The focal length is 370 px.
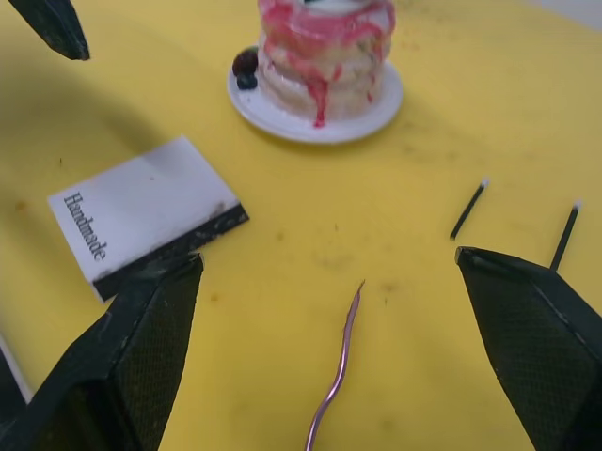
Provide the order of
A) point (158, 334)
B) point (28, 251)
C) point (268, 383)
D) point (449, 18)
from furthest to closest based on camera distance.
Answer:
1. point (449, 18)
2. point (28, 251)
3. point (268, 383)
4. point (158, 334)

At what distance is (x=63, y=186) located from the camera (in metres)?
0.212

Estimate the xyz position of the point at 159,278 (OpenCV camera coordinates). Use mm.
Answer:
(-30, 12, 76)

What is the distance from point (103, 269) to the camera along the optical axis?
17.9cm

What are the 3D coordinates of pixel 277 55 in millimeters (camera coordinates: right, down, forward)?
(-14, -98, 214)

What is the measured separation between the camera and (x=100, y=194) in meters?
0.204

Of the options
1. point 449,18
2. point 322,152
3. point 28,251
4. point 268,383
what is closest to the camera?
point 268,383

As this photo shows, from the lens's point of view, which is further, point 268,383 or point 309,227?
point 309,227

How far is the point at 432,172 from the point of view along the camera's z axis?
9.28 inches

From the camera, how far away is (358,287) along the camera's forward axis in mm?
189

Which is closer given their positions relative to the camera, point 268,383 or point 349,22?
point 268,383

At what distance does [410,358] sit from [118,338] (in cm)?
14.1

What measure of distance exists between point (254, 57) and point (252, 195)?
0.104 metres

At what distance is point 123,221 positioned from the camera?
0.195m

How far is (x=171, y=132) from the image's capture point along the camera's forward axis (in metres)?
0.240

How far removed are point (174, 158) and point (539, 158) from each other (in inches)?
9.54

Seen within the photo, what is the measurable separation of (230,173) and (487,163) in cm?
16.9

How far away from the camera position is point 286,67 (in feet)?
0.704

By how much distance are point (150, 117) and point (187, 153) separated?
48mm

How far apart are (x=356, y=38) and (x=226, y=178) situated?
0.108m

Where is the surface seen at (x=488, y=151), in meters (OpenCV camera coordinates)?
(0.128, -0.049, 0.250)

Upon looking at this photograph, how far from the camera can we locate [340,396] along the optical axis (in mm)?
160

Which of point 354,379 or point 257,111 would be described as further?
point 257,111
